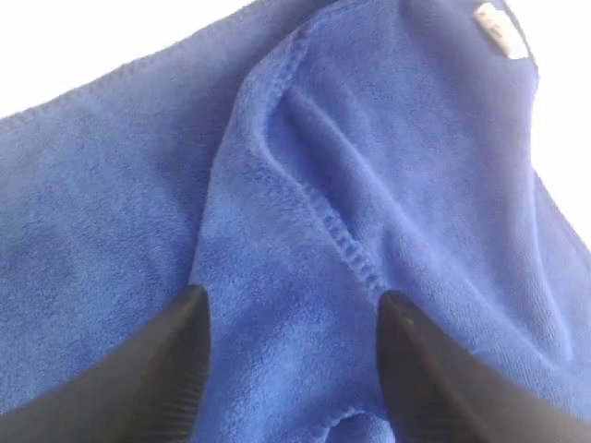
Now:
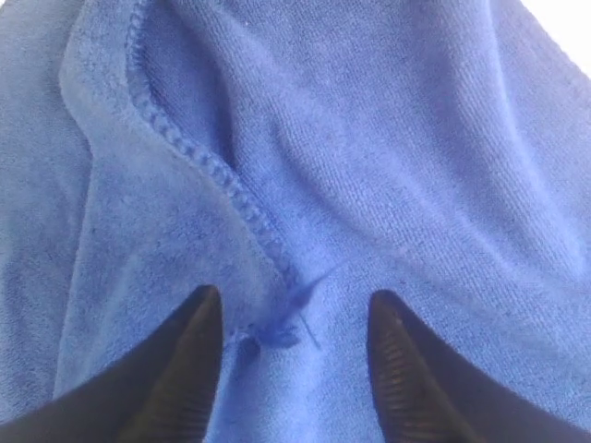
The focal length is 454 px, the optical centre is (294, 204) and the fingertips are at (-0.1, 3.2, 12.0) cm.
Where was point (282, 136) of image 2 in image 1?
[394, 242]
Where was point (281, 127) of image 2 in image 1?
[395, 236]
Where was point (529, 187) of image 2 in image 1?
[546, 299]
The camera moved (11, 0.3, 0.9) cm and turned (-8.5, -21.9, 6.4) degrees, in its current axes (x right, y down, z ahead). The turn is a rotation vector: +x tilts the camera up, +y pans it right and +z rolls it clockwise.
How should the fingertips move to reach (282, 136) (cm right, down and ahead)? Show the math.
Match in image 1: (394, 242)
Lens distortion: small
With the camera's turn undone = (394, 242) rotated by (8.5, 21.9, -6.4) degrees = (604, 150)
Parallax in x = 604 - 282 = 322 px
Pixels from centre = 604 - 294 = 310 px
Depth = (focal length * move right - pixels from centre * move ahead) / parallax = (454 * 11 - 310 * 0.9) / 322 = (4994 - 279) / 322 = 4715 / 322 = 14.6 cm
Right of the camera = (x - centre x) * depth / focal length = (282 - 294) * 14.6 / 454 = -0.4 cm
Down from the camera = (y - centre y) * depth / focal length = (136 - 204) * 14.6 / 454 = -2.2 cm
Offset = (right, down, depth) - fingertips = (-0.4, -2.2, 14.6) - (-0.1, 3.2, 12.0) = (-0.3, -5.4, 2.6) cm
Would the fingertips close on that exact spot? no
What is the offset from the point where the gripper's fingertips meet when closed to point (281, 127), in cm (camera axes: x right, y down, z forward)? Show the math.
Match in image 1: (395, 236)
Lens distortion: small
With the camera's turn undone = (395, 236) rotated by (8.5, 21.9, -6.4) degrees = (605, 143)
Parallax in x = 605 - 281 = 324 px
Pixels from centre = 605 - 294 = 311 px
Depth = (focal length * move right - pixels from centre * move ahead) / parallax = (454 * 11 - 311 * 0.9) / 324 = (4994 - 279.9) / 324 = 4714.1 / 324 = 14.5 cm
Right of the camera = (x - centre x) * depth / focal length = (281 - 294) * 14.5 / 454 = -0.4 cm
Down from the camera = (y - centre y) * depth / focal length = (127 - 204) * 14.5 / 454 = -2.5 cm
Offset = (right, down, depth) - fingertips = (-0.4, -2.5, 14.5) - (-0.1, 3.2, 12.0) = (-0.3, -5.7, 2.5) cm
Would the fingertips close on that exact spot? no
